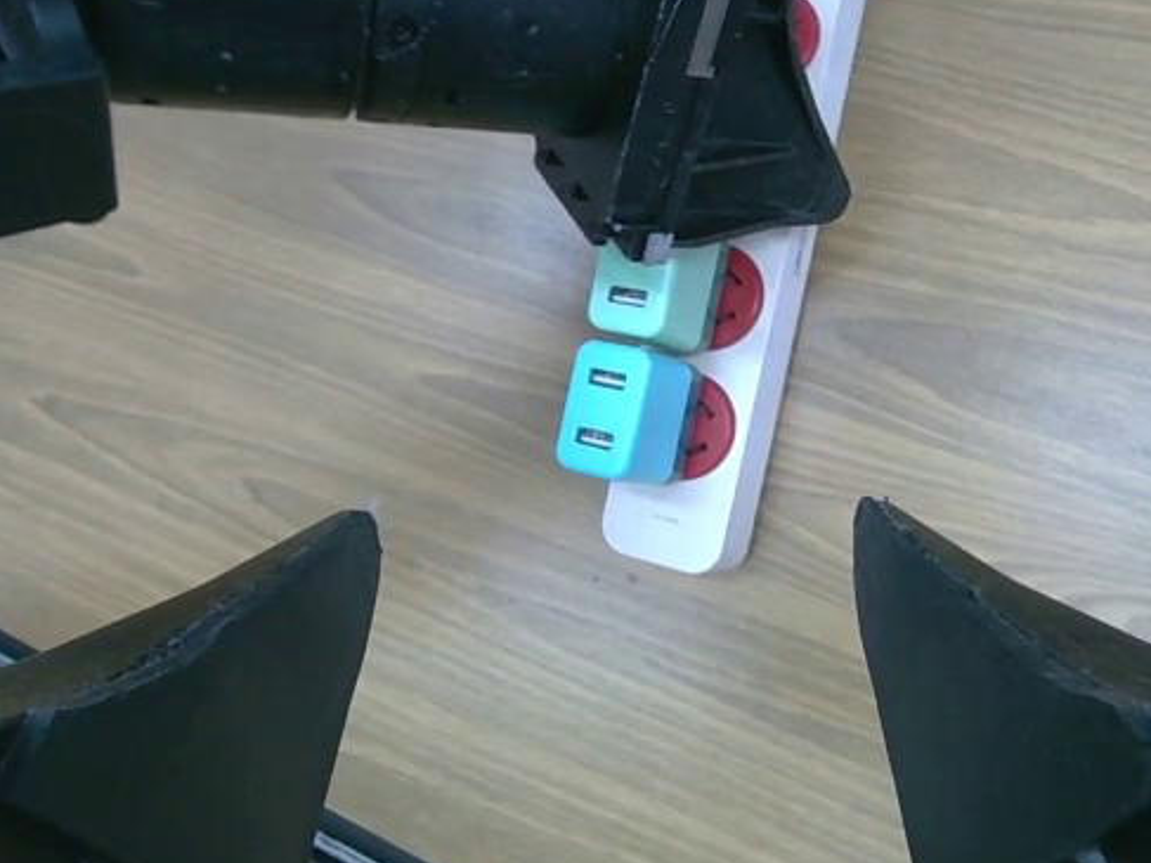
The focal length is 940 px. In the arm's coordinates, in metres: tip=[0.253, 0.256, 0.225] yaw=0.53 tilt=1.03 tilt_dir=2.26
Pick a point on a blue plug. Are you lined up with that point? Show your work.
Blue plug: pixel (632, 396)
Spot straight below the gripper: (772, 530)
Gap right in the image: about -0.030 m
Gap up in the image: about 0.040 m
Image right, in the arm's axes = (cos(yaw), sin(yaw)) = (cos(0.53), sin(0.53)) = (0.863, 0.506)
Image up, in the arm's axes = (-sin(yaw), cos(yaw)) = (-0.506, 0.863)
Move = gap right * image right + gap up * image up = -0.030 * (0.863, 0.506) + 0.040 * (-0.506, 0.863) = (-0.046, 0.019) m
Goal = tip + move = (0.253, 0.256) + (-0.046, 0.019) = (0.207, 0.275) m
Distance to move = sqrt((-0.046)^2 + 0.019^2) = 0.050 m
Lined up (within 0.02 m)? 0.050 >= 0.02, so no
